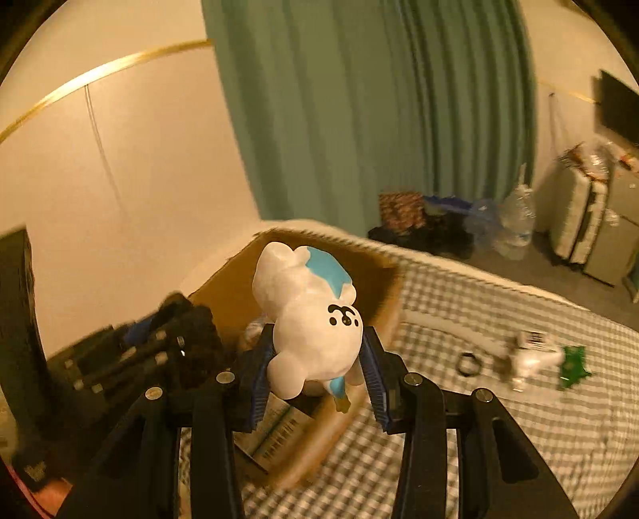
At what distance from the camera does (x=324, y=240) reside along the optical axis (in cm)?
30.6

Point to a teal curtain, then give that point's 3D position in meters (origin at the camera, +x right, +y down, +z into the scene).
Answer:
[380, 111], at (0.313, -0.821, 1.100)

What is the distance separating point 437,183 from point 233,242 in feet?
5.611

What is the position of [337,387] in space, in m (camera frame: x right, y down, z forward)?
(0.007, 0.053, 0.099)

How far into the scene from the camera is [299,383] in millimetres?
82

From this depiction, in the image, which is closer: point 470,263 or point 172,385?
point 172,385

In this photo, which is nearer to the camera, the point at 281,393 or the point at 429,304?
the point at 281,393

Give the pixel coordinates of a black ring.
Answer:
[469,364]

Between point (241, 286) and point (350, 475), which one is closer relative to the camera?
point (350, 475)

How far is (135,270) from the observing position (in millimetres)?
408

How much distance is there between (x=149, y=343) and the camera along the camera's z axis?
10.7 cm

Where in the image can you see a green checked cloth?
(559, 432)

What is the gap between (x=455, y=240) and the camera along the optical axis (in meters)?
1.300

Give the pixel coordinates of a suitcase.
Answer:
(579, 215)

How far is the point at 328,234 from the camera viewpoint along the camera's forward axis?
1.767 ft

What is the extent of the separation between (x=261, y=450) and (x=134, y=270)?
439 mm

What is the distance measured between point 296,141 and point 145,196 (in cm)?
52.3

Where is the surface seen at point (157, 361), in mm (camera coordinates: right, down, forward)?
(-77, 45, 90)

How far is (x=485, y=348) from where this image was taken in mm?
278

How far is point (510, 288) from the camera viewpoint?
329 millimetres

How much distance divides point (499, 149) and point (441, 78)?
0.651 meters
